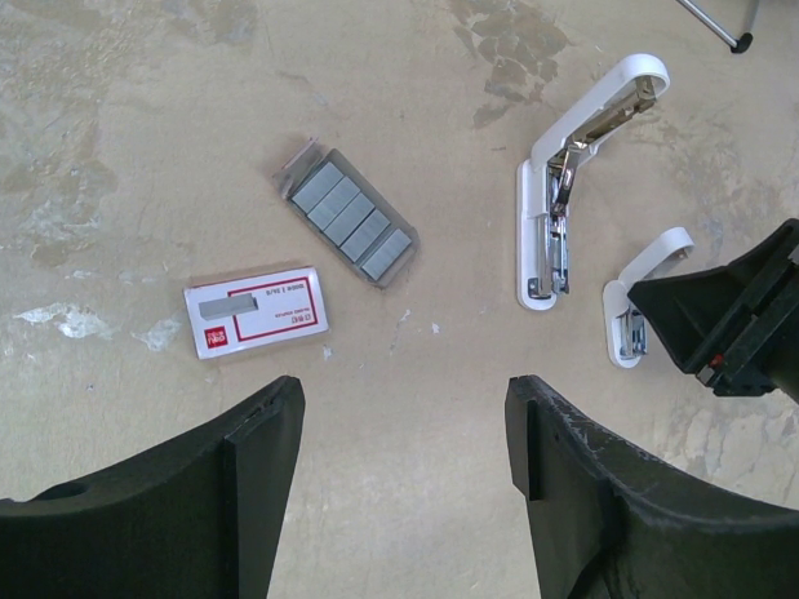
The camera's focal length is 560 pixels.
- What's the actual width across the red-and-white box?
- Roughly 3.6 cm.
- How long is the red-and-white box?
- Somewhere around 6.7 cm.
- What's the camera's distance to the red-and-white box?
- Close to 29.1 cm.
